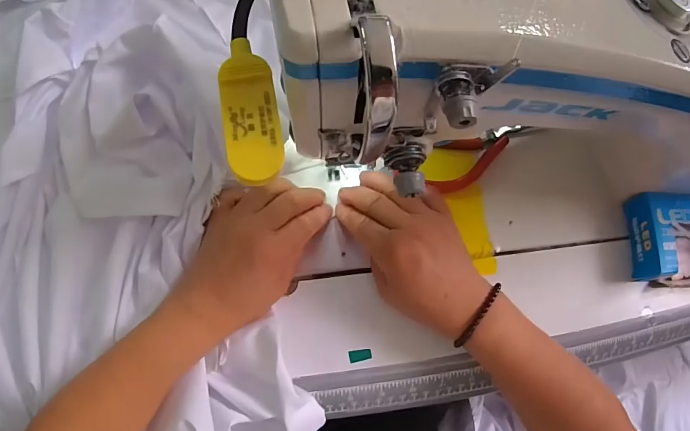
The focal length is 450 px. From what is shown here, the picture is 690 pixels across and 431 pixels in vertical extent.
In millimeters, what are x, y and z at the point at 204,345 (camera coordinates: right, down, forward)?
(-101, 93, 302)

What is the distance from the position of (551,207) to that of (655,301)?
0.148 meters

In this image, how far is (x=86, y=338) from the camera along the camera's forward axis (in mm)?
326

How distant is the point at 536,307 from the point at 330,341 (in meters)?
0.177

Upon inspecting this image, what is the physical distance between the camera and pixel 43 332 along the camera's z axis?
0.310 meters

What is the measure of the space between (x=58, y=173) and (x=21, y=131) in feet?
0.181

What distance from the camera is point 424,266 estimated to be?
0.305m

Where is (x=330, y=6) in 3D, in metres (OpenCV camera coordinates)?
(-0.004, -0.082, 0.160)

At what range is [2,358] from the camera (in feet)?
0.990

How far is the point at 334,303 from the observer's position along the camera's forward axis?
352 millimetres

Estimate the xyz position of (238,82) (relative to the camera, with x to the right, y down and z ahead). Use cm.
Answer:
(-4.8, -6.4, 20.1)

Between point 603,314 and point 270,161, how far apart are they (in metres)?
0.328

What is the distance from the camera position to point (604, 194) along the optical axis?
39.4 cm

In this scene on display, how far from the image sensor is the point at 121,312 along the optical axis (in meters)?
0.323

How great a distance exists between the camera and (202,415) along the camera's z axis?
28.5 cm

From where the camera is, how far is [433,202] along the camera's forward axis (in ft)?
1.105
